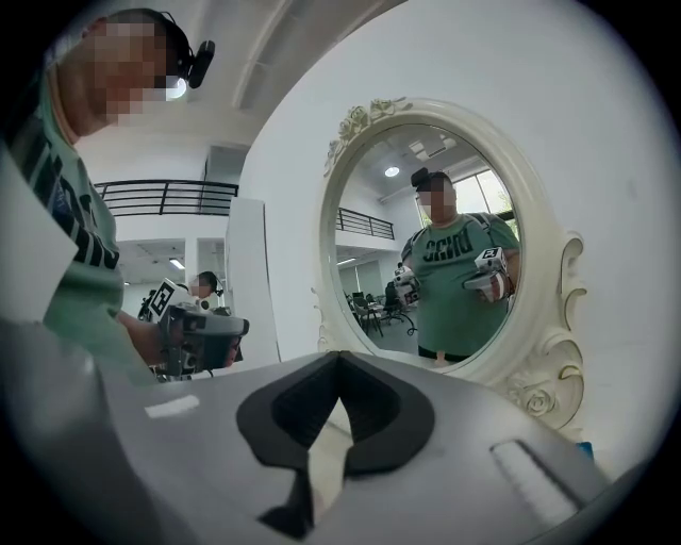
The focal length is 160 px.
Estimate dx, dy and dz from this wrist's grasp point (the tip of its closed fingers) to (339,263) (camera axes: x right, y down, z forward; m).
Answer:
(0.002, -0.079, 0.380)

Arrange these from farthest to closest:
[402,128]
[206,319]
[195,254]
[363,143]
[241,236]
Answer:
[195,254], [241,236], [363,143], [402,128], [206,319]

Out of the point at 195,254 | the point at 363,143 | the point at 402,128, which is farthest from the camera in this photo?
the point at 195,254

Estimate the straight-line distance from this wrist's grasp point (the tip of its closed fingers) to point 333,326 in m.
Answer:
0.377

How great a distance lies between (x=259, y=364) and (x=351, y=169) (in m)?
1.216

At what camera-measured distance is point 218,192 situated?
3.038 meters

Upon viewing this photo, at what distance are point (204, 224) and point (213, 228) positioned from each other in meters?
0.198

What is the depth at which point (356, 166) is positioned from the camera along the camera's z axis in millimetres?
405

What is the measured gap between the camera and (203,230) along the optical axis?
2.557 metres

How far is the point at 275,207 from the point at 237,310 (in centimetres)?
69.7

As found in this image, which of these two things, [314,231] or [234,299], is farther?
[234,299]

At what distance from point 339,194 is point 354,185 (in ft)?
0.188

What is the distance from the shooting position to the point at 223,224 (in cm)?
282.9

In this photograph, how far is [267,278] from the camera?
109.3 centimetres

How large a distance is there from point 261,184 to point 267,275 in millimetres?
833

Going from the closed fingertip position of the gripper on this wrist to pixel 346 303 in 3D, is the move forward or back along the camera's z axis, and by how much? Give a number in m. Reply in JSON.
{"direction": "forward", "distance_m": 0.362}

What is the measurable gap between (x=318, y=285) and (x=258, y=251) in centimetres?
79.6

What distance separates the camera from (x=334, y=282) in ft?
1.616

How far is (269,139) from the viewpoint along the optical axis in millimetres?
1133

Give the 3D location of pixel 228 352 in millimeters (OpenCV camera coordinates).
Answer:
(-181, 129, 210)

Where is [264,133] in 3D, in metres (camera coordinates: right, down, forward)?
(-0.851, -1.526, 1.353)

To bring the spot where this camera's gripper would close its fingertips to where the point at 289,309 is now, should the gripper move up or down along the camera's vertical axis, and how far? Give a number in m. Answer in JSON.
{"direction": "down", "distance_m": 0.138}

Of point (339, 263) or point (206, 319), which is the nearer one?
point (206, 319)

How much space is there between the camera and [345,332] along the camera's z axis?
1.433 ft

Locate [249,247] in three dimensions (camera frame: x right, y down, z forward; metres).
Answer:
(-0.643, -0.171, 1.031)

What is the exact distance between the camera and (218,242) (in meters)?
2.880

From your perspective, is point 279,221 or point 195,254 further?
point 195,254
